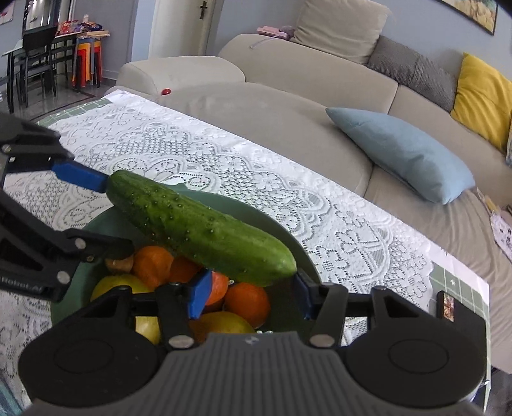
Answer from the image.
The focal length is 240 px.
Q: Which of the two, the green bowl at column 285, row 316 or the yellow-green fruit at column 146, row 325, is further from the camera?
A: The green bowl
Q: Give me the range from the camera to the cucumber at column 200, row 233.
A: 123 millimeters
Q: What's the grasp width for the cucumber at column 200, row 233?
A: 30 millimeters
